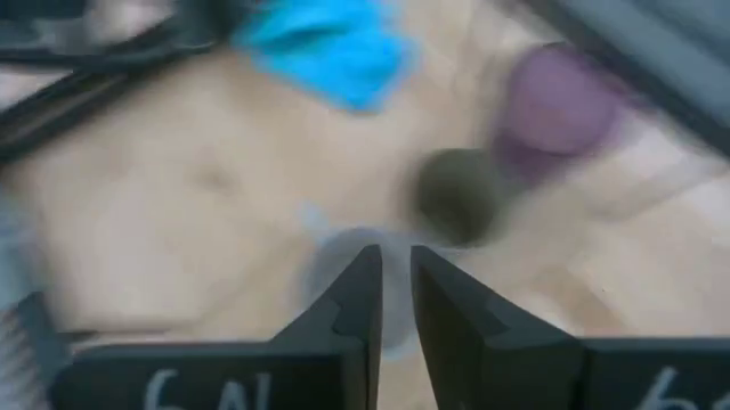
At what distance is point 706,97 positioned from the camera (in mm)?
452

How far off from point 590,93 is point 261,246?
12.05 inches

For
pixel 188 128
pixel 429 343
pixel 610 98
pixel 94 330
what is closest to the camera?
pixel 429 343

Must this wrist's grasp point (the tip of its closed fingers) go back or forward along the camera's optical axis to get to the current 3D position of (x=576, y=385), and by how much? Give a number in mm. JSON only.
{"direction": "back", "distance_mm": 71}

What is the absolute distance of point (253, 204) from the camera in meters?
0.427

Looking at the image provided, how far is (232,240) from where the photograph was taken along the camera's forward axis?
413 millimetres

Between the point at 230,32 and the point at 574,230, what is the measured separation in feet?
1.598

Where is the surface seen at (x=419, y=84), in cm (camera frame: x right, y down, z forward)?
(6.7, -15.5, 47.6)

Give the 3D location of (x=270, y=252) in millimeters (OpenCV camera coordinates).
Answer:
(-94, 46, 368)

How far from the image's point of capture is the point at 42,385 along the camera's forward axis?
36.5 cm

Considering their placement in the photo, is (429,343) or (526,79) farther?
(526,79)

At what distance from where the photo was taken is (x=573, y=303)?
1.276 ft

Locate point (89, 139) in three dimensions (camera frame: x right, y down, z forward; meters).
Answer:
(-0.342, -0.082, 0.456)

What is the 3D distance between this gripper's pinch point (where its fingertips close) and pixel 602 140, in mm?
201

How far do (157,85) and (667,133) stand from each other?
0.642 meters

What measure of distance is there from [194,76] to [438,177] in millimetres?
375

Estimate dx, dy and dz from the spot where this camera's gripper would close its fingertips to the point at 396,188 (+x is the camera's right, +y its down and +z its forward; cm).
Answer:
(2.0, -3.6, 27.8)

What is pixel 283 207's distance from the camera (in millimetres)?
425

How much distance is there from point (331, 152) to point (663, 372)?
1.394ft

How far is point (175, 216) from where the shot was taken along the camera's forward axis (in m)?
0.423

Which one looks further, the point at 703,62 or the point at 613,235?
the point at 703,62

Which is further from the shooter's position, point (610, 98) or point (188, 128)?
point (188, 128)

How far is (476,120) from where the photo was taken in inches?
16.17

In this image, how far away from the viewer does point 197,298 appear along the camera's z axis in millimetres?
354

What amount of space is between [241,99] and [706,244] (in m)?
0.567

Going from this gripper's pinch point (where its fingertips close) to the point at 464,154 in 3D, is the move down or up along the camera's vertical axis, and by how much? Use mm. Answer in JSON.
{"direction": "up", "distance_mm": 55}

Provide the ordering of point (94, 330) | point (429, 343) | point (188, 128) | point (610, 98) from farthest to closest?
point (188, 128)
point (94, 330)
point (610, 98)
point (429, 343)
